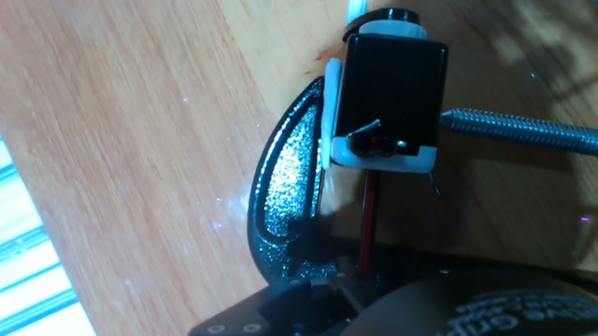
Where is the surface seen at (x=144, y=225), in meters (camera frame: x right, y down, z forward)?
(-0.103, 0.036, 0.271)

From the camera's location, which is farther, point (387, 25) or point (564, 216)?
point (564, 216)

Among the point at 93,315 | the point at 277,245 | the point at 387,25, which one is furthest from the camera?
the point at 93,315

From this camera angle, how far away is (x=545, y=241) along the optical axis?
26.5 cm

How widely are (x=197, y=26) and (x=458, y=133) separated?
0.581 feet

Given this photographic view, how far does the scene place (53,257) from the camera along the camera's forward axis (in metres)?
0.275

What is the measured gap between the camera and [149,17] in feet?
0.878

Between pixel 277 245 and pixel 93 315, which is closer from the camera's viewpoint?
pixel 277 245

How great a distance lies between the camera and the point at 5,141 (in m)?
0.273

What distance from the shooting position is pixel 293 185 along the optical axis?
0.830 feet

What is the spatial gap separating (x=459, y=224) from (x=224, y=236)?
5.85 inches

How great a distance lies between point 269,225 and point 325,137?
0.215 ft

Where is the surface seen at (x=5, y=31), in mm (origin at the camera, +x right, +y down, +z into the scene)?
(-193, -89, 271)

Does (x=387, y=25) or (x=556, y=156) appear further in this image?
(x=556, y=156)

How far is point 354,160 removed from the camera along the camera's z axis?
186mm

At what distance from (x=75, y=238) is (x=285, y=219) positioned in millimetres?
138

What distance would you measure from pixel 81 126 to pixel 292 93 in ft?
0.448

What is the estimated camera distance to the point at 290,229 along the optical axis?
0.254 meters

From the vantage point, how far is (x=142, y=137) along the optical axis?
0.886 ft

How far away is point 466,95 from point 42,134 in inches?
10.63

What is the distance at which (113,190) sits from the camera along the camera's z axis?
0.272 m

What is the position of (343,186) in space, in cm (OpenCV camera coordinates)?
(2.4, 1.0, 26.7)

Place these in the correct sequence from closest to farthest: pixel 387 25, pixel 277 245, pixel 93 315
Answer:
pixel 387 25, pixel 277 245, pixel 93 315
